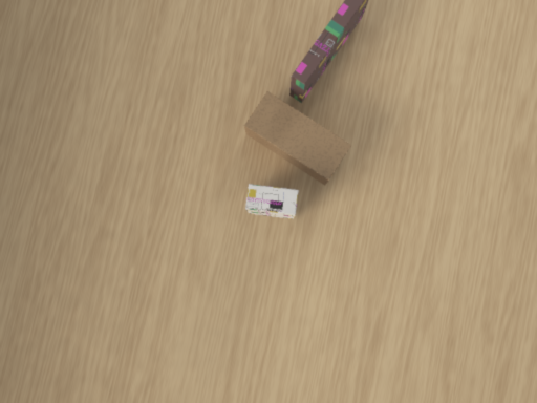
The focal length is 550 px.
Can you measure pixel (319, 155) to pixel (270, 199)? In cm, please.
8.4

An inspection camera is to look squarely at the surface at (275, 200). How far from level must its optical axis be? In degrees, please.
90

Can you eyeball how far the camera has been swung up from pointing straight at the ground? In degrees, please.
5

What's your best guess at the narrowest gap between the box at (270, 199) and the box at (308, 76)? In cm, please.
11.5

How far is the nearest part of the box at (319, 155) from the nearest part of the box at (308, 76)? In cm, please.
2.1

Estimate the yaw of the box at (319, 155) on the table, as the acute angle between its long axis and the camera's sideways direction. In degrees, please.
33

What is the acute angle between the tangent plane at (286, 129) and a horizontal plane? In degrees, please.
0

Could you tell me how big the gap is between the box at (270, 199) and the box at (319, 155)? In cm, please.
3.1

